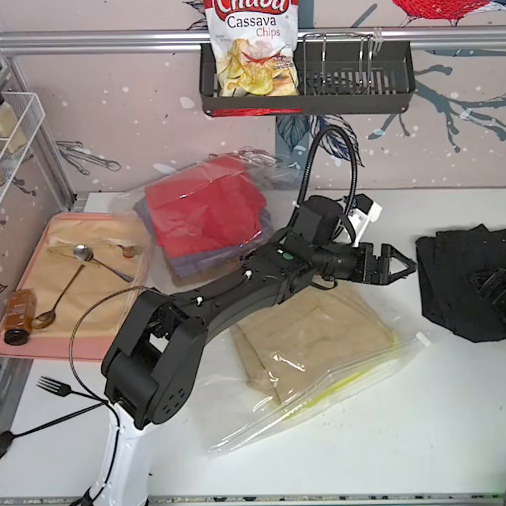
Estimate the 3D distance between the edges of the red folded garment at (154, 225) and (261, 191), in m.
0.241
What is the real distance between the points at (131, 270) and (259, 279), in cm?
52.0
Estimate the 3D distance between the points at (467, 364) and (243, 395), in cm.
43.6
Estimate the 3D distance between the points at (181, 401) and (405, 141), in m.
0.878
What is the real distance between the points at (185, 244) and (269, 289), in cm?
40.9
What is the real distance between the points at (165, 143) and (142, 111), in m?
0.095
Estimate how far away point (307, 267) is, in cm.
71.6
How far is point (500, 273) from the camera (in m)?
0.907
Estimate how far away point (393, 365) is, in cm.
92.6
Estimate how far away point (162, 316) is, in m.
0.569
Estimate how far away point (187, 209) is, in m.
1.076
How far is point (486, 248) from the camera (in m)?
1.055
